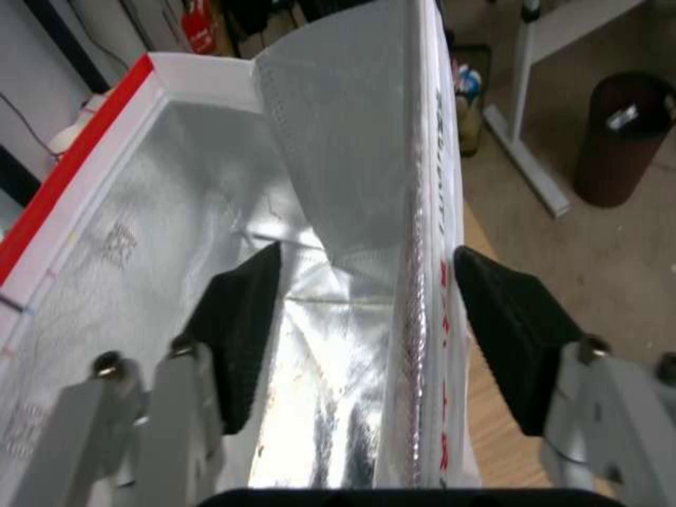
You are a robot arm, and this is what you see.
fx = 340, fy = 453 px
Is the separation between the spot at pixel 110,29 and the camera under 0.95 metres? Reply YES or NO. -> NO
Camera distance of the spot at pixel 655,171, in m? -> 1.19
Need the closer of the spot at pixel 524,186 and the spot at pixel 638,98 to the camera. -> spot at pixel 638,98
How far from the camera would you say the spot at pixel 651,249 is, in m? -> 1.08
